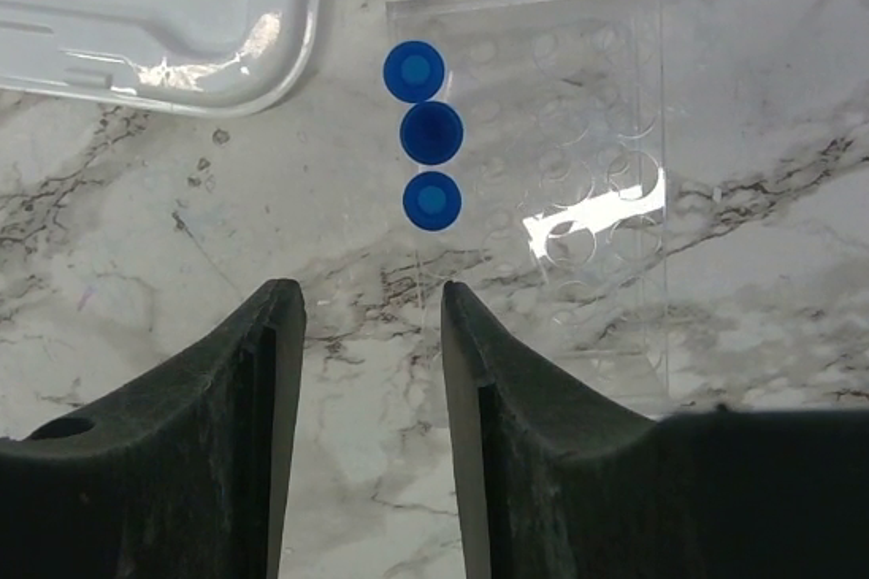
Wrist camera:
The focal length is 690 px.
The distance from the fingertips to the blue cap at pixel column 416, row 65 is 2.0 inches.
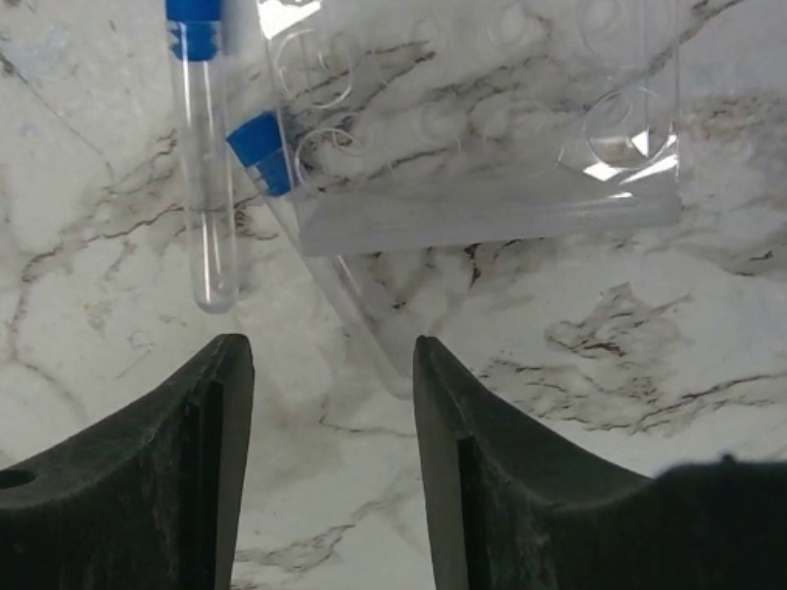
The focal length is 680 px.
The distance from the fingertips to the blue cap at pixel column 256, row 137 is 2.2 inches.
